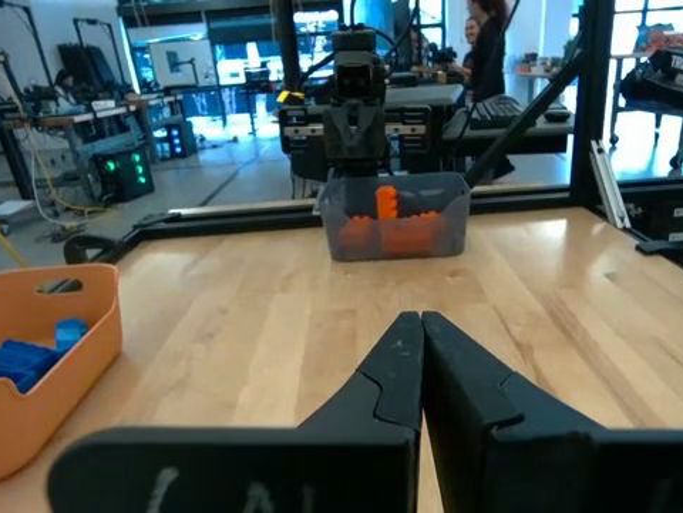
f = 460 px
Looking through the camera, the spot at (33, 181) is about 3.990 meters away.
Looking through the camera, the spot at (9, 104) is about 3.753 meters away.
Looking through the camera, the spot at (306, 254) is about 0.647 meters away.
